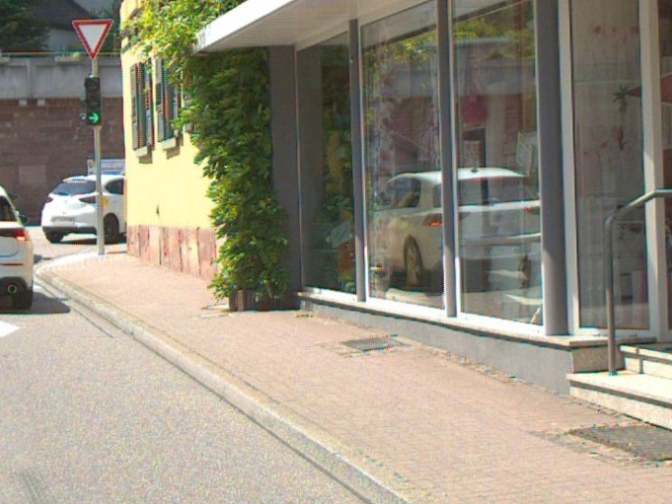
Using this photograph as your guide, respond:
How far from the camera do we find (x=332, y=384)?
10.9m

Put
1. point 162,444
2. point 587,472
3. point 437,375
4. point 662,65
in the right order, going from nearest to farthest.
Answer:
point 587,472 → point 162,444 → point 662,65 → point 437,375

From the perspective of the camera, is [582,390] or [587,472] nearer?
[587,472]

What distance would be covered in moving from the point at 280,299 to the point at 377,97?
2.98 metres

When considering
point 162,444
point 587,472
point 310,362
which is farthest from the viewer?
point 310,362

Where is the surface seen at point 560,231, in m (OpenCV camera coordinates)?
(1.41, -0.13, 10.36)

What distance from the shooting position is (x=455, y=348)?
1201 centimetres

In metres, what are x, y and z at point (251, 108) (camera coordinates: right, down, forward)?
(-0.88, -1.42, 16.44)

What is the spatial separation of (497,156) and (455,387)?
9.50 ft

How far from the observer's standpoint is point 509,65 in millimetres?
13062

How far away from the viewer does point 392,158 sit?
45.9 feet

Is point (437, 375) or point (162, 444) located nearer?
point (162, 444)

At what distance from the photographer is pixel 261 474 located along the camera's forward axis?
8592mm

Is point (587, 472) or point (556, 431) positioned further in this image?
point (556, 431)

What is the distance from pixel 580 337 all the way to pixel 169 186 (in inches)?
585

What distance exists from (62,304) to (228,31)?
19.0 feet

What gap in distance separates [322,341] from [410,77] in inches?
131

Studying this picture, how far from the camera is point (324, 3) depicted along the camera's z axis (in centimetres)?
1301

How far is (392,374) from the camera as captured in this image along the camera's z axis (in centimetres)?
1118

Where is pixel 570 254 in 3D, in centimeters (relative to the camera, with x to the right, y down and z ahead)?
(149, 2, 1040)

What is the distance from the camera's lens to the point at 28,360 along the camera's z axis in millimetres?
13478

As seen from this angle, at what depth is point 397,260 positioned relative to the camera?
49.1ft

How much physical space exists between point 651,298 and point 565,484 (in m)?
3.26
